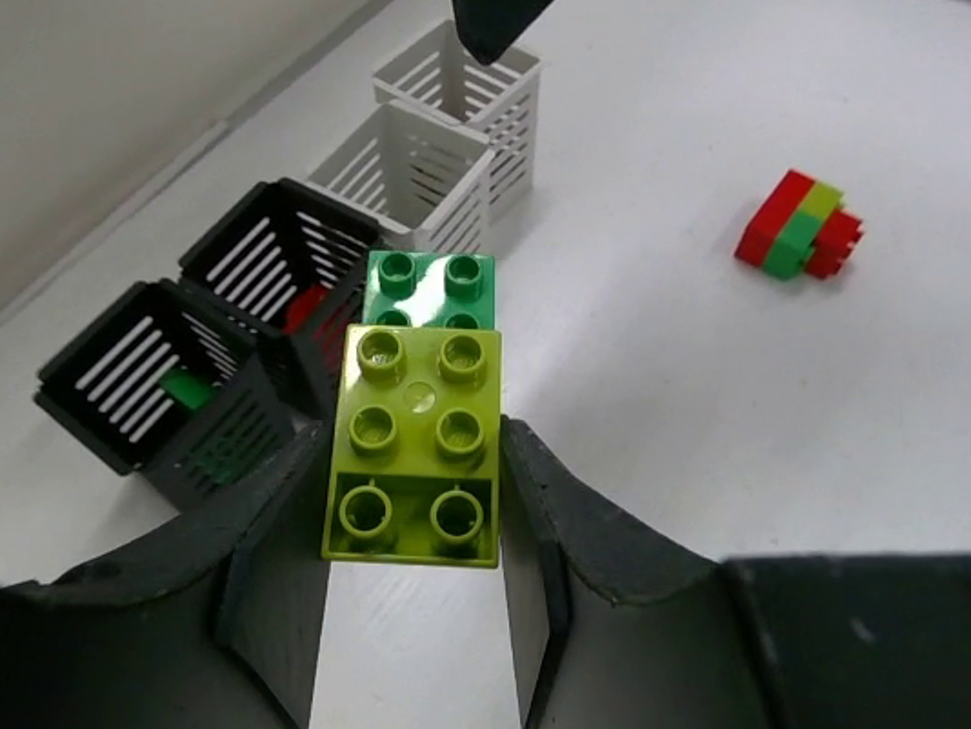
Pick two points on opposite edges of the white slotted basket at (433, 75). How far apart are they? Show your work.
Actual span ≈ 10.6 cm
Edges: (419, 40), (533, 155)
Apparent span = sqrt((533 - 419)^2 + (155 - 40)^2) = 162 px
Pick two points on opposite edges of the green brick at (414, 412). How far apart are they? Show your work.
Actual span ≈ 4.5 cm
Edges: (409, 562), (418, 328)
Apparent span = sqrt((418 - 409)^2 + (562 - 328)^2) = 234 px
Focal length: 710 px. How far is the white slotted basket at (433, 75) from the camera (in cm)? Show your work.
Depth = focal length * actual span / apparent span = 710 * 10.6 / 162 = 46.5 cm
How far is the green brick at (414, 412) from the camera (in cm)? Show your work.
Depth = focal length * actual span / apparent span = 710 * 4.5 / 234 = 13.7 cm
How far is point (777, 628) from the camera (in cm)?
3.3
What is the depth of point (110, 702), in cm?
5.5
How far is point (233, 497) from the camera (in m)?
0.10
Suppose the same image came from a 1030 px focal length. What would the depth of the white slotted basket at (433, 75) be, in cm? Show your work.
Depth = focal length * actual span / apparent span = 1030 * 10.6 / 162 = 67.4 cm
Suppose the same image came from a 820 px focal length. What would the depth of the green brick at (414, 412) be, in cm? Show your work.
Depth = focal length * actual span / apparent span = 820 * 4.5 / 234 = 15.8 cm
